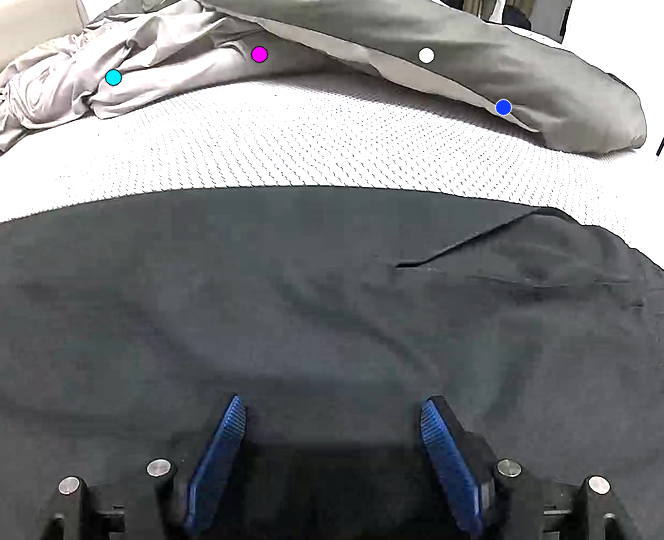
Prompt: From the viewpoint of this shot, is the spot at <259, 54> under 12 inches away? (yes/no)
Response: No.

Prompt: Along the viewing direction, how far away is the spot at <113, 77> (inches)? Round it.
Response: 20 inches.

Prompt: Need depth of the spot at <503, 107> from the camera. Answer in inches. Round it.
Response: 16 inches.

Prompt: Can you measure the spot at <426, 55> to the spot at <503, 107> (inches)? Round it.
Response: 5 inches.

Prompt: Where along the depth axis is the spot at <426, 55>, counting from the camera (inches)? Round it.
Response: 16 inches.

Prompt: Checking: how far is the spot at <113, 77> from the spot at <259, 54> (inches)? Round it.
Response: 13 inches.

